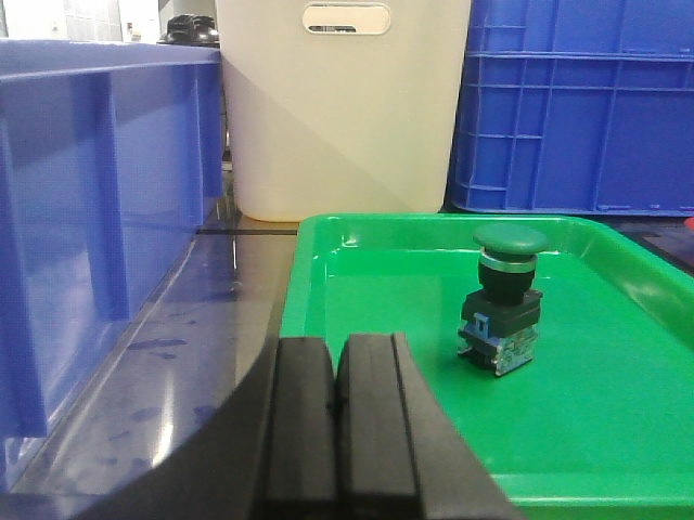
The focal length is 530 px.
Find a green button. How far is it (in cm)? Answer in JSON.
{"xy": [512, 238], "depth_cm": 27.2}
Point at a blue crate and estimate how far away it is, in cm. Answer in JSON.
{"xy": [562, 134], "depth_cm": 54.4}
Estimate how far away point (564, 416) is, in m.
0.26
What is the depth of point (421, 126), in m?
0.51
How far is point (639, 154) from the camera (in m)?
0.55
